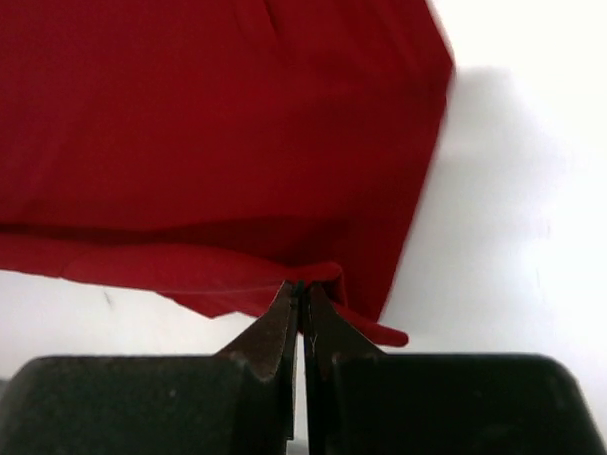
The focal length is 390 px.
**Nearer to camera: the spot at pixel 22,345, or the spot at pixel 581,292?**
The spot at pixel 581,292 is in front.

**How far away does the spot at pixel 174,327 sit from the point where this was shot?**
0.317 m or so.

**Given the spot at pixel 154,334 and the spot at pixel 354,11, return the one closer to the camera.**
The spot at pixel 354,11 is nearer the lens.

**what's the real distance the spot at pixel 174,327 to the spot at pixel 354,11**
Around 0.261 m, point to point.

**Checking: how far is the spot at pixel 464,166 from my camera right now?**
Roughly 0.197 m.

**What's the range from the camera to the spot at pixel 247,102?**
Estimated at 0.195 m.

